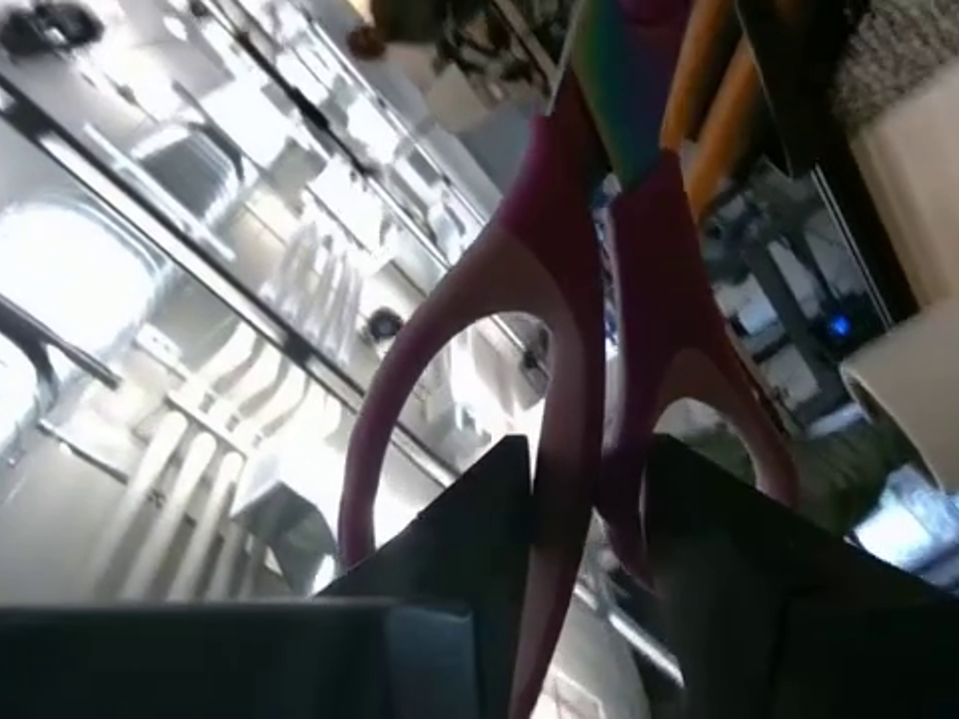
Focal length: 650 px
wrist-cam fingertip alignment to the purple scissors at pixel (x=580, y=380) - 0 cm to the left / 2 cm up
